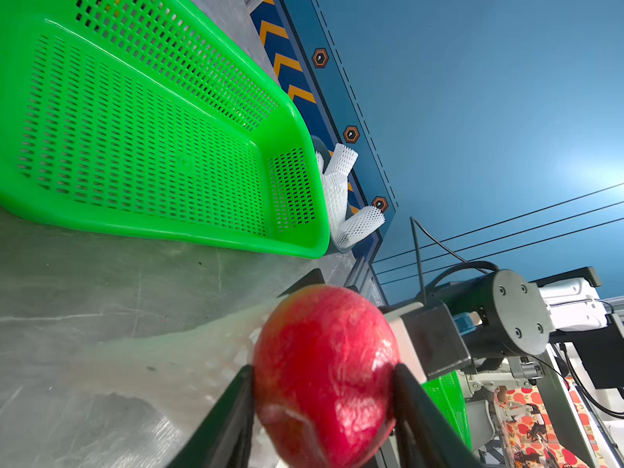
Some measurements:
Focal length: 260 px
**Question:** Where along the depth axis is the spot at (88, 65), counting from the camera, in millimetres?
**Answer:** ~282 mm

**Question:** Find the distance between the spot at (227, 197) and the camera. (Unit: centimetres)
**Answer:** ~39 cm

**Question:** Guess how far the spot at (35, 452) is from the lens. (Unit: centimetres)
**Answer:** ~18 cm

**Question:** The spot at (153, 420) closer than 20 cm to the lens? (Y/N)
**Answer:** N

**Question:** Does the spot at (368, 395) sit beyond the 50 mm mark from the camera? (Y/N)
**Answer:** Y

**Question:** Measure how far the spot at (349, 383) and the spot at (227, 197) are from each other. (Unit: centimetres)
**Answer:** ~35 cm

